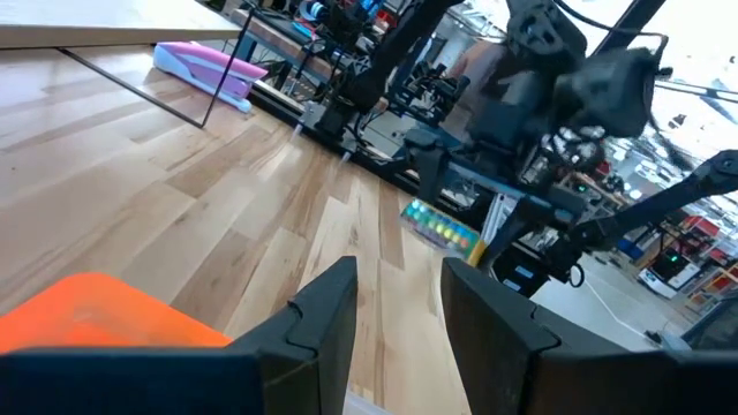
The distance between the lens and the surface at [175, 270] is 31 cm.
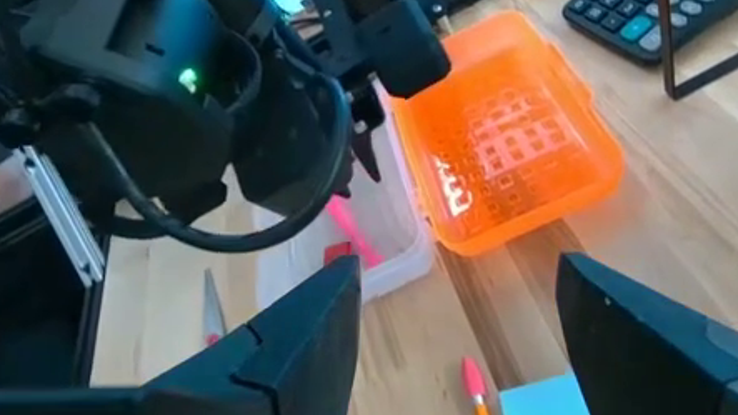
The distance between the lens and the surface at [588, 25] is 44 cm.
